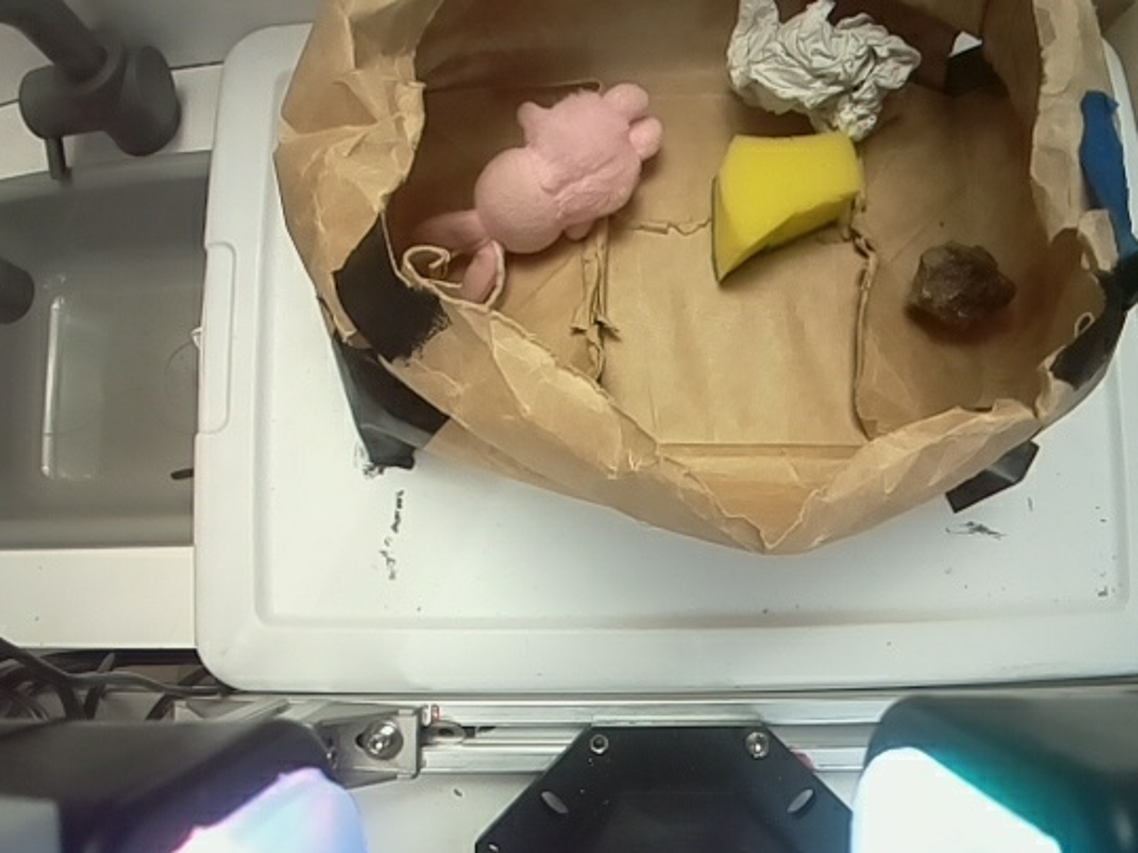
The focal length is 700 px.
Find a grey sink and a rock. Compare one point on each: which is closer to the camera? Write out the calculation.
Grey sink: pixel (66, 359), depth ≈ 38.9 cm
Rock: pixel (963, 288), depth ≈ 25.6 cm
Comparison: 25.6 < 38.9
Closer to the camera: rock
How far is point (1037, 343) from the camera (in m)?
0.255
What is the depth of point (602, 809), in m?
0.251
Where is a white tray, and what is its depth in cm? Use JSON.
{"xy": [678, 594], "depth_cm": 28.2}
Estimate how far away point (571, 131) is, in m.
0.249
